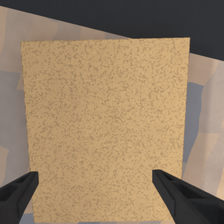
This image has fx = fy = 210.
How far is the spot at pixel column 157, row 161 from where the picture was taken in centimetres? Number only.
Answer:
23.5
From this vantage point, how far off is the box @ column 104, row 125 in centimetres? Number only.
Answer:
22.2
How distant is the spot at pixel column 157, row 161 from the spot at pixel column 193, row 180 in centimetres? Number only.
Answer:
6.7
Guess how far the spot at pixel column 124, row 79 is from the lens. Give it in centimetres. Number only.
Answer:
21.6
From the camera, how far is the spot at pixel column 131, row 205 in centimetres? Number only.
Answer:
24.1
Could you estimate how far the spot at pixel column 220, row 178 is from the camera in centimetres? Number only.
Answer:
27.1
